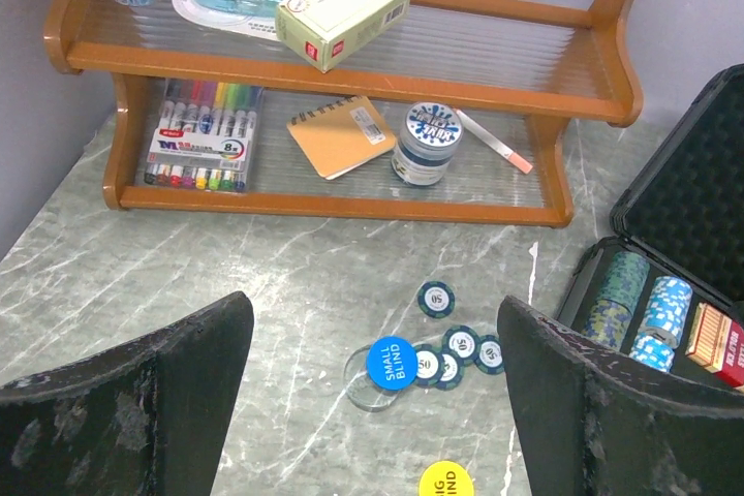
Projected onto the approach axis, the distance from the fingertips to the blue disc at pixel (392, 359) comes to 4.2 inches.
